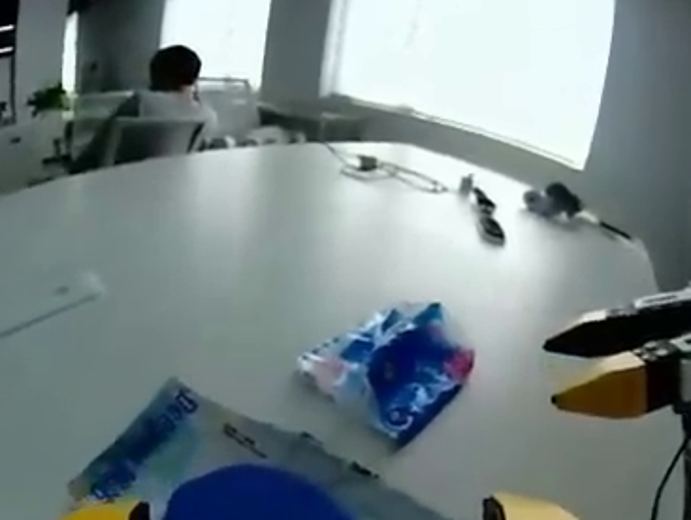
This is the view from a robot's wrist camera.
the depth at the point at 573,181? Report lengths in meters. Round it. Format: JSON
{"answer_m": 1.82}
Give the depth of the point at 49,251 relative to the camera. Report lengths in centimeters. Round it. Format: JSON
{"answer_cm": 43}
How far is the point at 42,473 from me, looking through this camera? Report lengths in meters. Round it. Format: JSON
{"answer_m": 0.17}
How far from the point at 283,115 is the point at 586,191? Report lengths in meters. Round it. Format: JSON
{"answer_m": 1.77}
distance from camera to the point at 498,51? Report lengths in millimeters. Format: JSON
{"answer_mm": 1923}
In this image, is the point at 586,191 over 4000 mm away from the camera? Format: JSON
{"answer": false}
